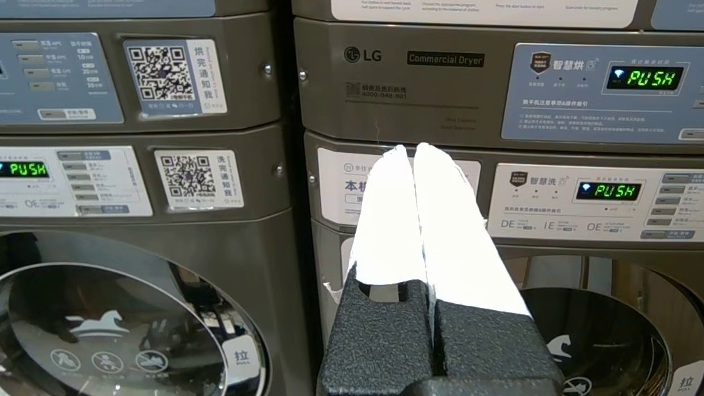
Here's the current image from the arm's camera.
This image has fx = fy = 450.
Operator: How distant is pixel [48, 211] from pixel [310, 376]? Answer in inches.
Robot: 19.6 in.
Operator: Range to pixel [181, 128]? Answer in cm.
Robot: 54.3 cm.
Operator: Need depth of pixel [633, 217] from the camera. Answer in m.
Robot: 0.522 m.
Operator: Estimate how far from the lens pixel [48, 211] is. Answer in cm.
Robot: 61.1 cm.
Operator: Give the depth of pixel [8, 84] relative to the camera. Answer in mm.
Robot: 511 mm.
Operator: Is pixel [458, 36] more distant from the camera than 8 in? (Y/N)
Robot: Y.
